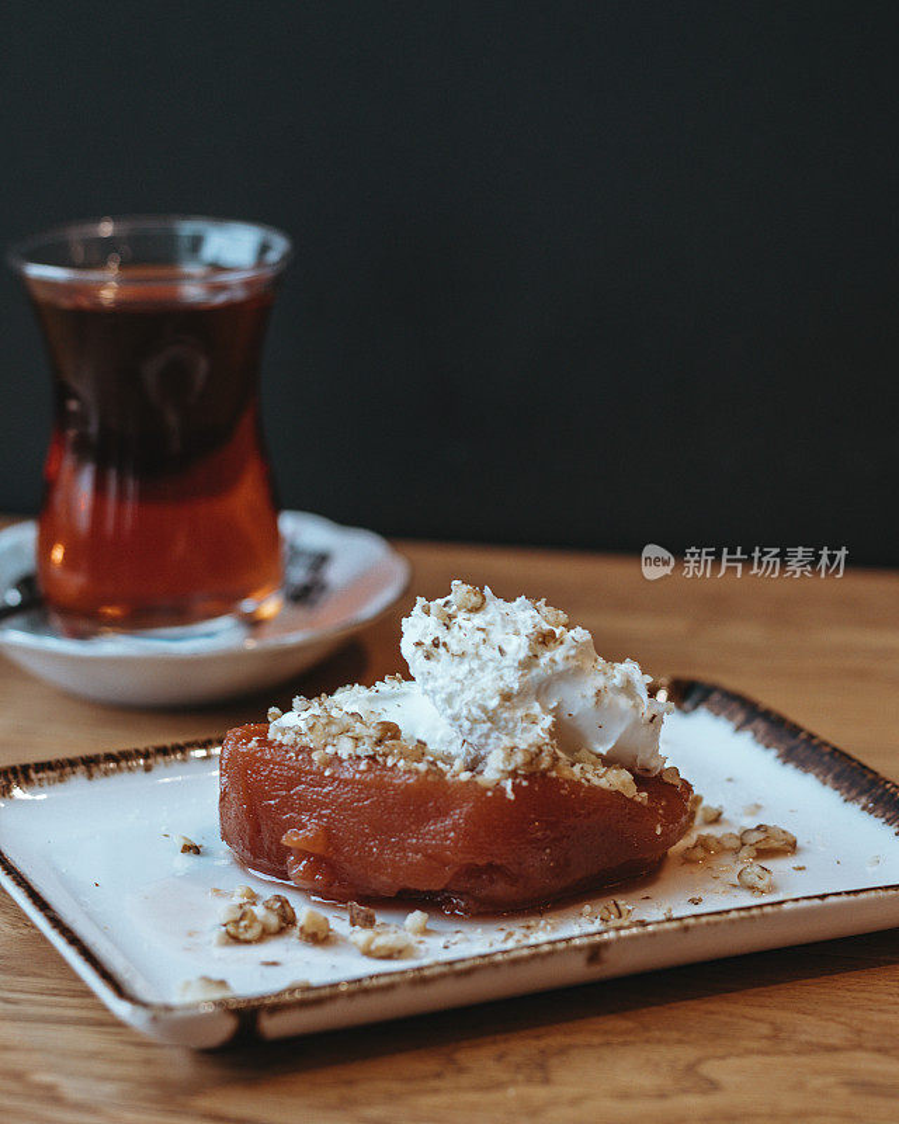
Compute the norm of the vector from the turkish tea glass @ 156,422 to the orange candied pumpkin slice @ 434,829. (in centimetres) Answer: roughly 16.8 centimetres
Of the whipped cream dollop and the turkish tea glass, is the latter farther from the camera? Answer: yes
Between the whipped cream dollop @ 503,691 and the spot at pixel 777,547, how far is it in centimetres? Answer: The distance is about 32.8 centimetres.
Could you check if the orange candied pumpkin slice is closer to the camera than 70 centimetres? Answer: yes
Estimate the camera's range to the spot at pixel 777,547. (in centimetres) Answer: 74.0 centimetres, roughly.
